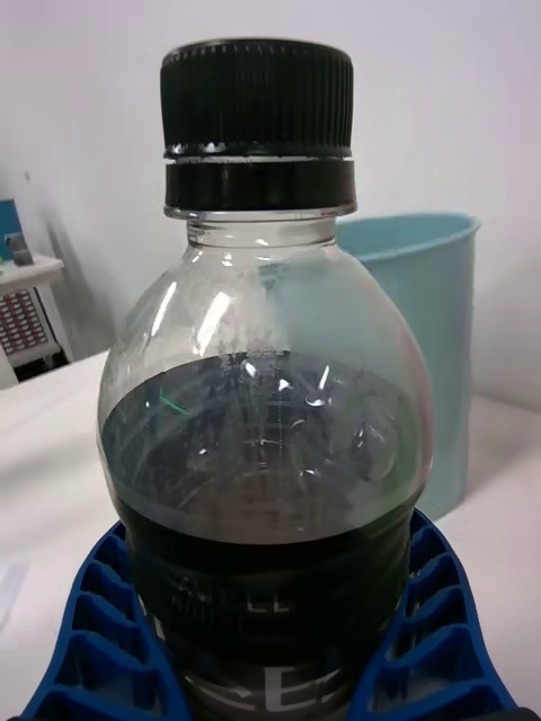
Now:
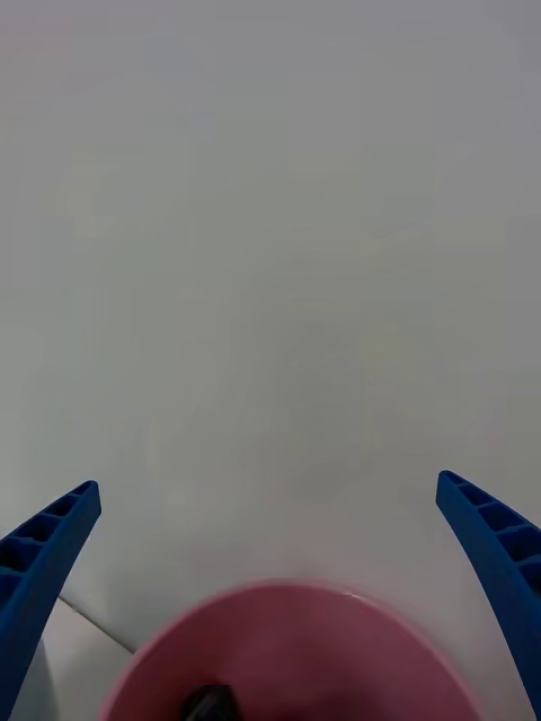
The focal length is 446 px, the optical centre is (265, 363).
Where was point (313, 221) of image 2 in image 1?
out of view
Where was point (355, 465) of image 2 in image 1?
out of view
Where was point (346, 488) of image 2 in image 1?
out of view
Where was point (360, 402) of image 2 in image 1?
out of view
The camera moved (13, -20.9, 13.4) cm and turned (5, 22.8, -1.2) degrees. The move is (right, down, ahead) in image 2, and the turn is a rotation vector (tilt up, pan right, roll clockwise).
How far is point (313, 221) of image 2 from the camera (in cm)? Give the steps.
In image 1: out of view, so can't triangulate
Estimated depth ≈ 19.7 cm
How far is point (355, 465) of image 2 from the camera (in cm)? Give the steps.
In image 1: out of view, so can't triangulate
Estimated depth ≈ 22.8 cm
